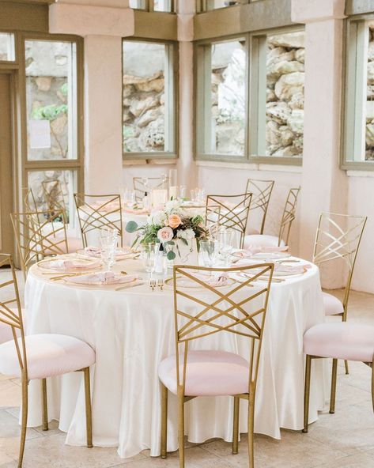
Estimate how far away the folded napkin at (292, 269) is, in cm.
430.9
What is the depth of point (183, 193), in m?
7.672
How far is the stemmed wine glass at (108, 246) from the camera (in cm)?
428.9
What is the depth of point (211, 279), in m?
3.953
